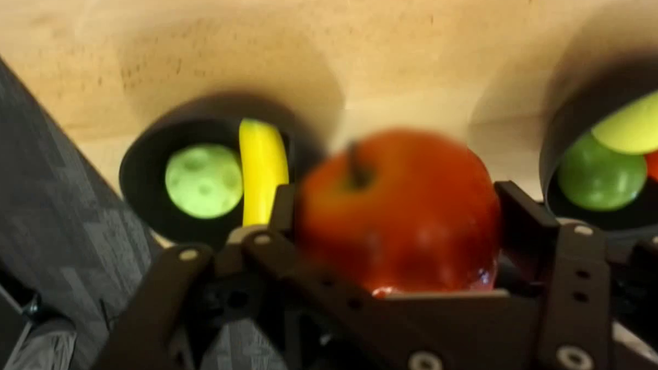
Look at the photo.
**Question:** From the camera, how far is the round near (x=408, y=199)?
**Answer:** About 13.1 cm

**Question:** How far away does the point at (x=248, y=366) sit from the point where this was shot?
**Answer:** About 294.7 cm

**Question:** is the point at (x=550, y=46) further away than 58 cm from cam
Answer yes or no.
**Answer:** No

**Question:** What distance separates the point at (x=161, y=295) from the camera?
**Answer:** About 9.7 cm

**Question:** How much extra depth does the point at (x=9, y=110) have over the point at (x=207, y=140)?
**Answer:** About 101.6 cm

**Question:** From this vantage point, how far off is the point at (x=630, y=79)?
**Answer:** About 26.8 cm

**Question:** How far away from the viewer does the point at (x=35, y=228) sit?
**Answer:** About 179.4 cm

